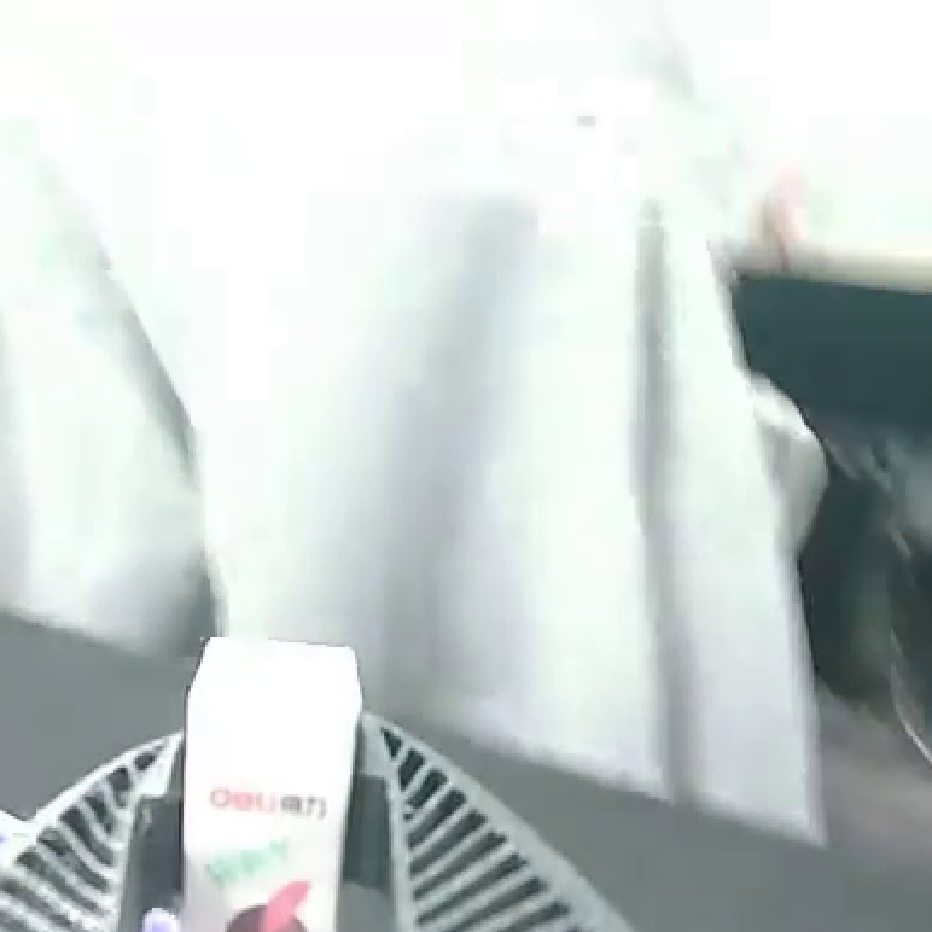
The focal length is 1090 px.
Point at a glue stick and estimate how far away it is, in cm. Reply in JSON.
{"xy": [269, 892], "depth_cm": 12.2}
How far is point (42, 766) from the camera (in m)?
0.500
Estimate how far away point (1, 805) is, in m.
0.480
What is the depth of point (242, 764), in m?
0.118
